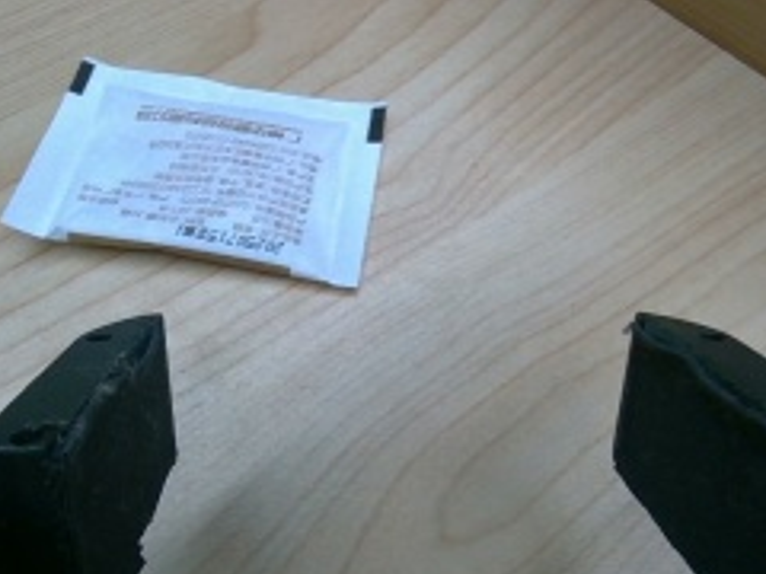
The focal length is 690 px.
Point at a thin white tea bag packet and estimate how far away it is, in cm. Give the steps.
Location: (193, 164)
Endpoints: (41, 144), (372, 196)
Span in pixels = sqrt((372 - 41)^2 + (196 - 144)^2) = 335 px
Physical span ≈ 7.0 cm
Distance = focal length * physical span / span in pixels = 690 * 7.0 / 335 = 14.4 cm
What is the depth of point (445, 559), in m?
0.108
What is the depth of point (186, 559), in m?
0.107
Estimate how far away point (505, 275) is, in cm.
13.4
